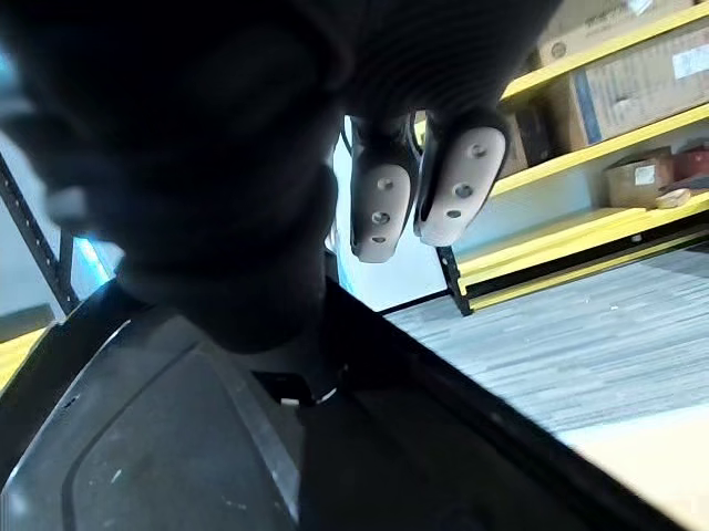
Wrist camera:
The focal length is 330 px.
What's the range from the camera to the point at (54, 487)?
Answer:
0.108 meters
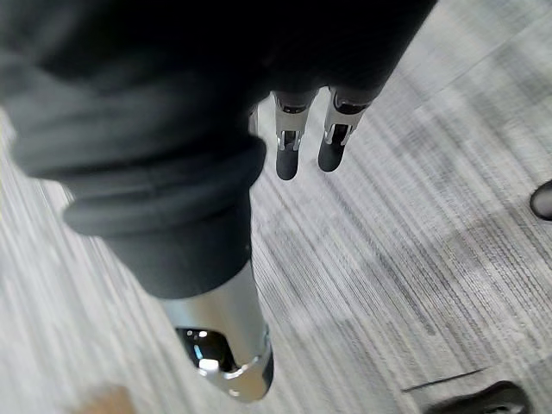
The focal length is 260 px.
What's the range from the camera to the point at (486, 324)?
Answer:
0.446 meters
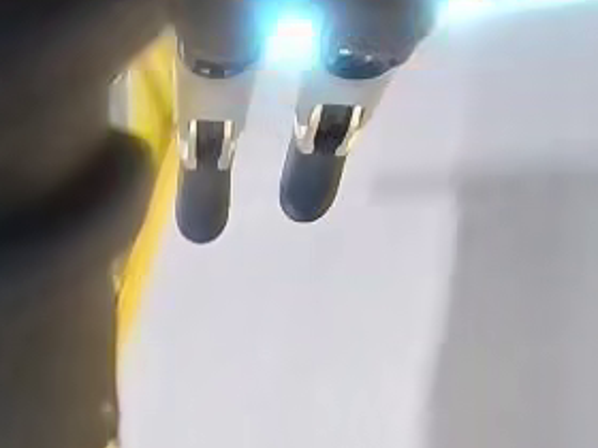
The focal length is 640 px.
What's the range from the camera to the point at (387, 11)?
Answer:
0.114 meters
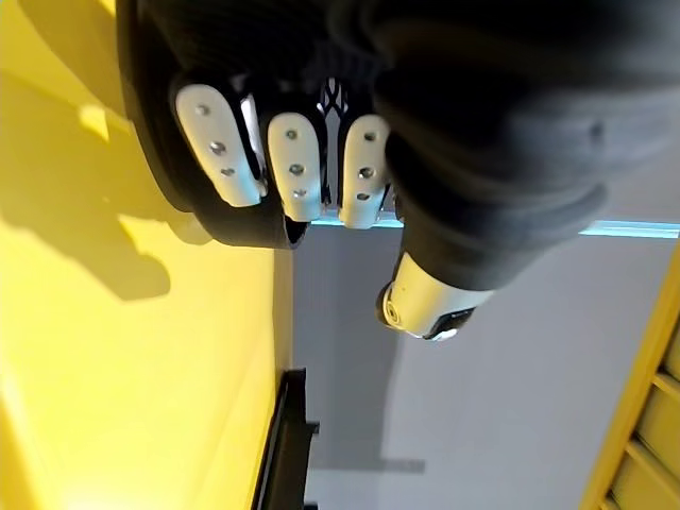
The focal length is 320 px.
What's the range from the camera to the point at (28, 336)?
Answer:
0.075 meters
